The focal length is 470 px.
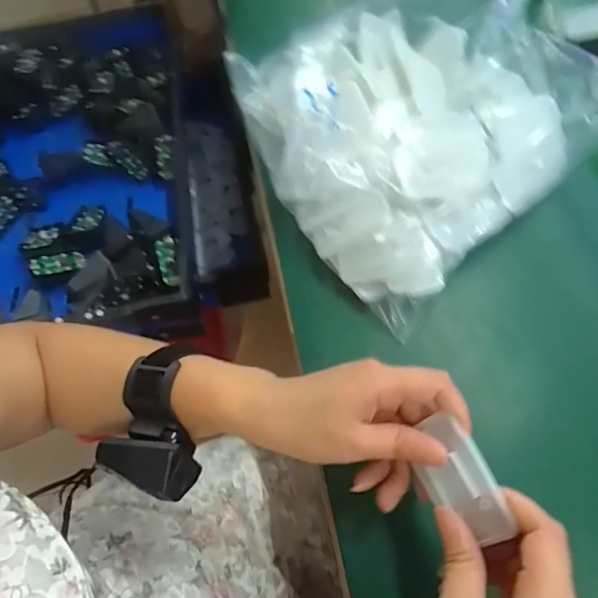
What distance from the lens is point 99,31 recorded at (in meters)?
0.772

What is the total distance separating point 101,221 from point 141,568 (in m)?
0.435

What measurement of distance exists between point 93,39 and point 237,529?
2.531 ft

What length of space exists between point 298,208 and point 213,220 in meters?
0.332

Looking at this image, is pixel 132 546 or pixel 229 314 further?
pixel 229 314

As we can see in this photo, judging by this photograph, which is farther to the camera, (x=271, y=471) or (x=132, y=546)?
(x=271, y=471)

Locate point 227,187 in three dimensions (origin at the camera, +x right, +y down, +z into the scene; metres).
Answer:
(-0.109, -0.172, 0.728)

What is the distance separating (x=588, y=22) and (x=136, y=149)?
0.570 meters

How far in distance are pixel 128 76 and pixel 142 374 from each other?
641mm

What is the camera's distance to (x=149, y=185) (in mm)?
694

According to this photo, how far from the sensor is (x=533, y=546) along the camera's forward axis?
0.734 feet

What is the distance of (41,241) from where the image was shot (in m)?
0.614

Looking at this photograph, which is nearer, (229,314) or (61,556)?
(61,556)

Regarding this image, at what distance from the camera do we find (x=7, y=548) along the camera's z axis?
0.214m

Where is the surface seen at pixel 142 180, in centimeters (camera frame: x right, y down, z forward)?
(-22.9, -17.3, 69.4)

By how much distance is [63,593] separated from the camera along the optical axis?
218 mm

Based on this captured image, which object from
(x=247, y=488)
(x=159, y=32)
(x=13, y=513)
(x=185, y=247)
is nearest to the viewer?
(x=13, y=513)

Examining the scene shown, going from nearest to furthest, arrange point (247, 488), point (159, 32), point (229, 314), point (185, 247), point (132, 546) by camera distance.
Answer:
point (132, 546), point (247, 488), point (185, 247), point (229, 314), point (159, 32)

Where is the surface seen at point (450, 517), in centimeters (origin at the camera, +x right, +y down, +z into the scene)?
(8.2, 11.9, 25.8)

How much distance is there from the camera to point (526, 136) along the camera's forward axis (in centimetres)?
37.6

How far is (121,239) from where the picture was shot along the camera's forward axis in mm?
608

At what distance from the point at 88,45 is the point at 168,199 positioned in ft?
1.061

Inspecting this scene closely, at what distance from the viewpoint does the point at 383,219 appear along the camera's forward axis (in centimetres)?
36.3
